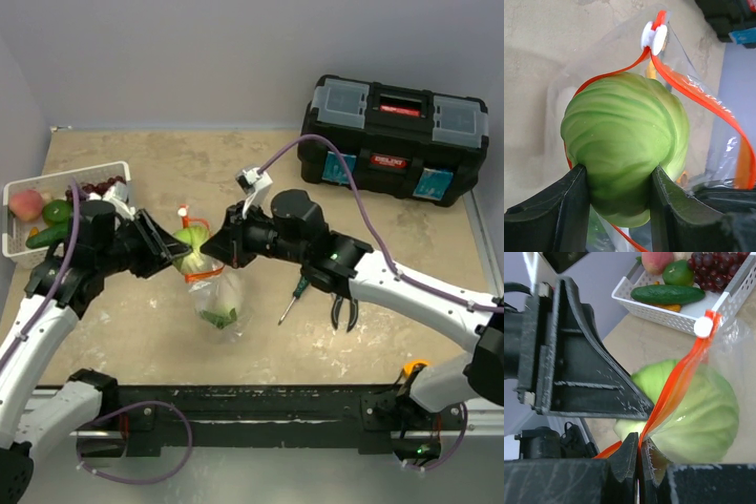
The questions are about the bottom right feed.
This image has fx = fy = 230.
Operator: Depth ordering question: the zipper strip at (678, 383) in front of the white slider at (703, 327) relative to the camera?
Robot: Yes
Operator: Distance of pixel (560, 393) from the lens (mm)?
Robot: 172 mm.
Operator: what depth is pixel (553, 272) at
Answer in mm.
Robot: About 180 mm from the camera.
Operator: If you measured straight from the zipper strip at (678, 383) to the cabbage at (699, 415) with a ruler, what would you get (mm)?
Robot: 25 mm or so.
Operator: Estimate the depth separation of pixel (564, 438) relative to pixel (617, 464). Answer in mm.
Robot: About 459 mm.
